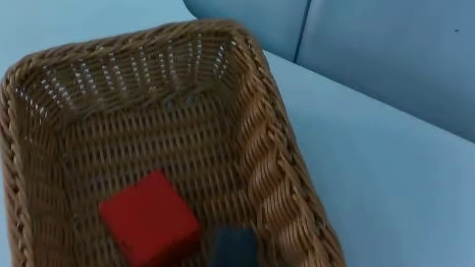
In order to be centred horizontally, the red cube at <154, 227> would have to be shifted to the right.
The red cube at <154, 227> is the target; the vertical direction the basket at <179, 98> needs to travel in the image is down.
